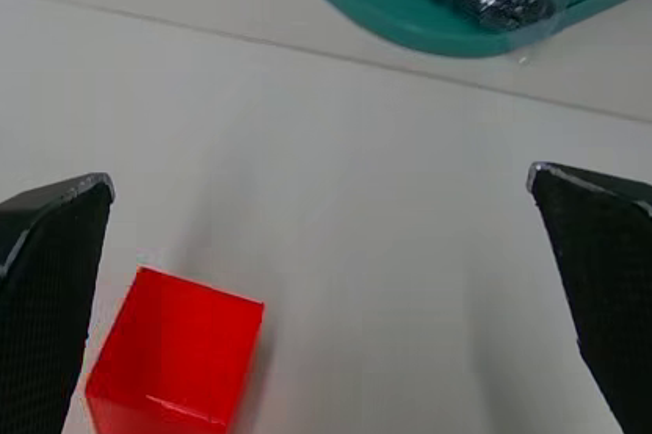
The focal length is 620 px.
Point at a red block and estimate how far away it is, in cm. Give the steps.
Position in the image: (176, 387)
Endpoints: (103, 346), (244, 390)
Size in the image = sqrt((244 - 103)^2 + (390 - 346)^2) = 148 px
Physical size ≈ 2.9 cm
Distance = focal length * physical size / size in the image = 620 * 2.9 / 148 = 12.1 cm
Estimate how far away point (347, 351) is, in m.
0.154
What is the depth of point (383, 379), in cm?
14.9
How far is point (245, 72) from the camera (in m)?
0.235
